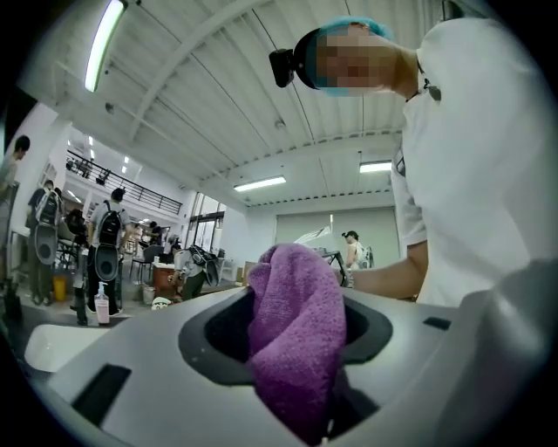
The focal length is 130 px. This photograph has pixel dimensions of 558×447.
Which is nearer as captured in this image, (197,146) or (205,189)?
(197,146)

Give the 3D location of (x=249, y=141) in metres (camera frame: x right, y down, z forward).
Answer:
(-0.519, -1.323, 1.915)

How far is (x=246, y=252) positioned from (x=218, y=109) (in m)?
3.818

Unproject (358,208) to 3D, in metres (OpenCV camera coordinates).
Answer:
(2.098, -0.412, 3.294)

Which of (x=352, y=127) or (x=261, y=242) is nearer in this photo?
(x=352, y=127)

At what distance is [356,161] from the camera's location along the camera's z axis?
2.334 meters

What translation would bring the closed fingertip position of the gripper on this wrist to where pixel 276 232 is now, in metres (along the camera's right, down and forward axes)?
(-0.162, 0.239, 3.975)

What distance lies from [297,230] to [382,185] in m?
2.706

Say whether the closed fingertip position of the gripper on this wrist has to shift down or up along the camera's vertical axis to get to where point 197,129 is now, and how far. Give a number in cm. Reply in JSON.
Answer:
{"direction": "up", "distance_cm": 144.4}

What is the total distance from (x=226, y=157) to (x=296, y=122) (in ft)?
4.634

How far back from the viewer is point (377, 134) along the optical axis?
159.4 cm

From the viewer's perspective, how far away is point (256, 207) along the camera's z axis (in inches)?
174.23

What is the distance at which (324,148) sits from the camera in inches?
80.15

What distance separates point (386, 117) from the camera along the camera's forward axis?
128.0cm

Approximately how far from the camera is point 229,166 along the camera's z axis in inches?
98.64

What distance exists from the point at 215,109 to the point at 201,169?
152.9cm

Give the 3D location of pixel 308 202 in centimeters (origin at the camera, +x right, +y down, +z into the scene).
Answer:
(77.7, -59.8, 381.1)

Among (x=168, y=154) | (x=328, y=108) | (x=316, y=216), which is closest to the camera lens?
(x=328, y=108)

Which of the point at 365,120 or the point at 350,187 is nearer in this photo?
the point at 365,120

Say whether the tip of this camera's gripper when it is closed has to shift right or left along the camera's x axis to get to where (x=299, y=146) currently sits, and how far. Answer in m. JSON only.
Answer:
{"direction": "right", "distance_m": 0.294}

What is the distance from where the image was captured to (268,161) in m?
2.388

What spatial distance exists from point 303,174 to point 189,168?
2511 mm

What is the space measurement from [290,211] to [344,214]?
1.559m

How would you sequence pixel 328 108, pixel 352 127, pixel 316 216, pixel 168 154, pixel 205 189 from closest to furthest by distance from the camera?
pixel 328 108
pixel 352 127
pixel 168 154
pixel 205 189
pixel 316 216

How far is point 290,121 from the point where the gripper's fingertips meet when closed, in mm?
2075

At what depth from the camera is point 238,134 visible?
5.732ft

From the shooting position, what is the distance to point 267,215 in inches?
166.40
